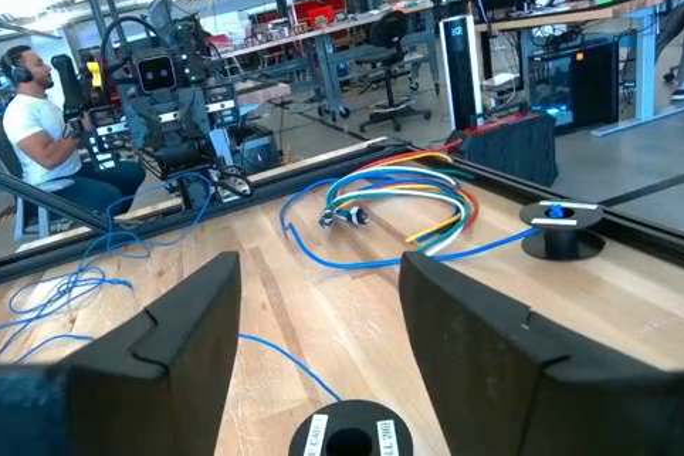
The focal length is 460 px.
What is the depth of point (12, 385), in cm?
3.4
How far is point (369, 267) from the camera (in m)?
0.430
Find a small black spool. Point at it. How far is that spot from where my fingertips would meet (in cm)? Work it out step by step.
Where the fingertips would meet: pixel (323, 273), depth: about 10.9 cm
Small black spool: pixel (363, 432), depth: about 25.6 cm
Forward = object depth - fingertip depth = 25.6 - 10.9 = 14.7 cm
Right of the fingertips: about 3.7 cm
Down from the fingertips: about 11.5 cm
Straight-line distance = sqrt(forward^2 + right^2 + down^2) = sqrt(14.7^2 + 3.7^2 + 11.5^2) = 19.0 cm
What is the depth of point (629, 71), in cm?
280.5
